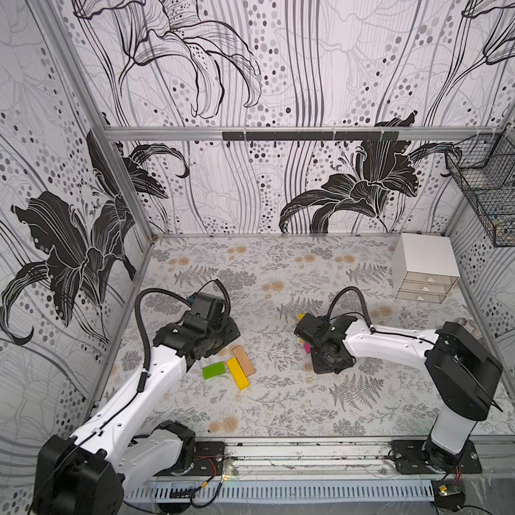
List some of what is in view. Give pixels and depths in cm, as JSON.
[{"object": "yellow block", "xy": [242, 382], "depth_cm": 86.7}, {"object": "green block", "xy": [210, 371], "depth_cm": 89.9}, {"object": "white cable duct", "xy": [289, 489], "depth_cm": 71.5}, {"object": "natural wood block", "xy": [240, 353], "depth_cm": 91.7}, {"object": "white drawer box", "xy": [428, 271], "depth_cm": 92.6}]
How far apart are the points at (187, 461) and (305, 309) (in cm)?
53.0
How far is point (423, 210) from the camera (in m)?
1.196
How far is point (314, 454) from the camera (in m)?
0.765
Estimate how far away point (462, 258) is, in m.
1.195
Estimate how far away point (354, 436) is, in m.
0.786
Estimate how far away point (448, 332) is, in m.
0.497
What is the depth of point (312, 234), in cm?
127.1
